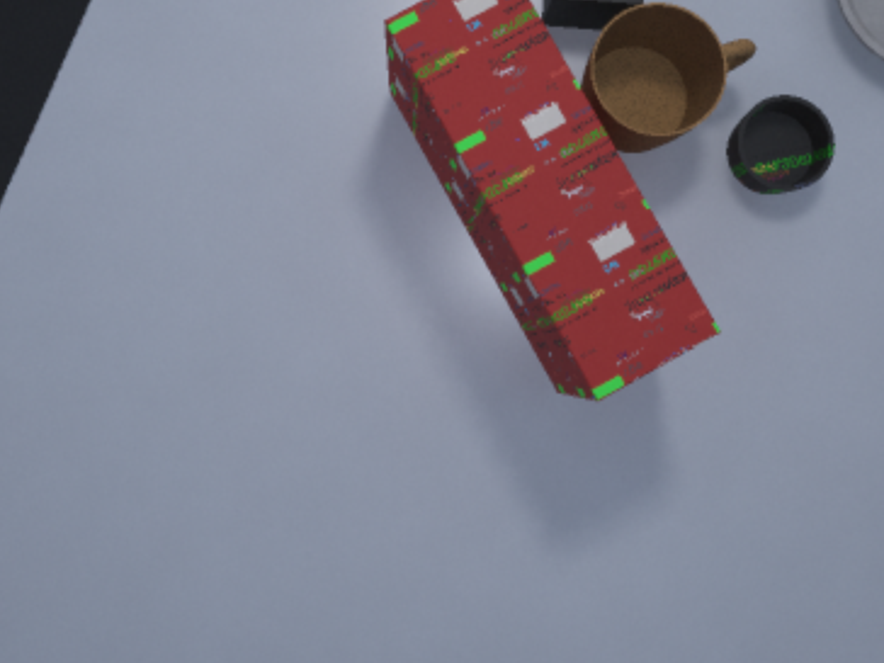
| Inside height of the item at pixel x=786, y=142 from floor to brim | 2 cm |
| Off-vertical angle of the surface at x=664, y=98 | 90 degrees |
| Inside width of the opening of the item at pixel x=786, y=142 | 5 cm |
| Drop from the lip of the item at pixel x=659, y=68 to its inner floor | 6 cm |
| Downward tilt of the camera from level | 87 degrees |
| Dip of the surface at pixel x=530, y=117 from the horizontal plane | 0 degrees |
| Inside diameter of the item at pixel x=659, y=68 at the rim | 7 cm |
